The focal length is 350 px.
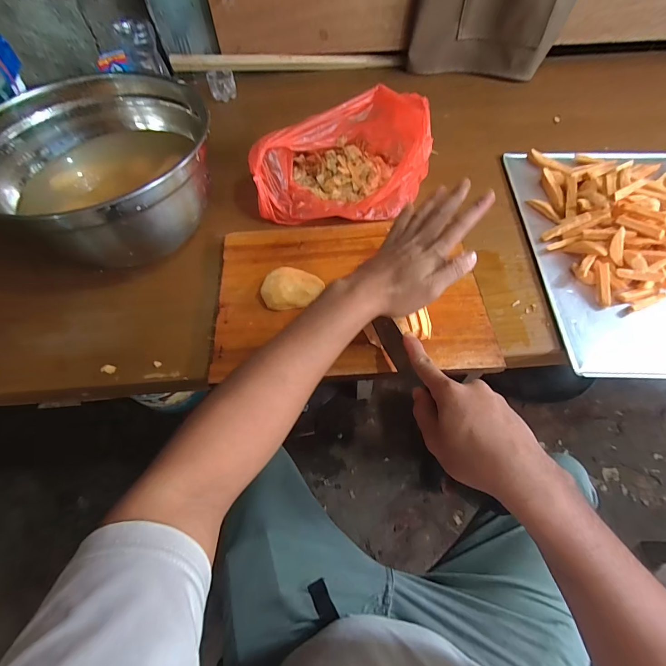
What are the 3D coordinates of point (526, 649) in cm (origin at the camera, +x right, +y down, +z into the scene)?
(24.3, 39.7, 43.3)

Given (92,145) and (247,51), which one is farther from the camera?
(247,51)

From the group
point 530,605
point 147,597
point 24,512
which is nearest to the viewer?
point 147,597

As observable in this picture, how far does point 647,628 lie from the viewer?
0.752 feet

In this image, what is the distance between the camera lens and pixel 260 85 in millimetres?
818

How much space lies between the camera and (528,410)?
3.847 ft

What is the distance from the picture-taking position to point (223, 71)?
0.793 metres

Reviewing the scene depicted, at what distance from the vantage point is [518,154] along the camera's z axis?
0.659 metres

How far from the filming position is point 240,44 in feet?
2.636

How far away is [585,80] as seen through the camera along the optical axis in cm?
82.4

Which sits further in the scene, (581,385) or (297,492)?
(581,385)

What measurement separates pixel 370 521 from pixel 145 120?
1.108m

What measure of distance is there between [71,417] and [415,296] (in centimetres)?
133.0

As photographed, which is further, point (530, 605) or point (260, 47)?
point (260, 47)

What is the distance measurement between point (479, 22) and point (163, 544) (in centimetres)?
106.5

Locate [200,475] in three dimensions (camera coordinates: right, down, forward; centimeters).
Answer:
(-10.6, 11.4, 27.6)

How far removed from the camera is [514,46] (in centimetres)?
77.4

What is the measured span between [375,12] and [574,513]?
99.0 cm

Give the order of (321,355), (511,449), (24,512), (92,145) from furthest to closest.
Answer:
(24,512) → (92,145) → (321,355) → (511,449)

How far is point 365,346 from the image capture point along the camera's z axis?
0.433m

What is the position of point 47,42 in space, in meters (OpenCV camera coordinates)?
(-0.720, -0.731, 0.870)

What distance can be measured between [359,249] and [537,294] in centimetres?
26.3

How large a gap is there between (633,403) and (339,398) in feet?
3.319
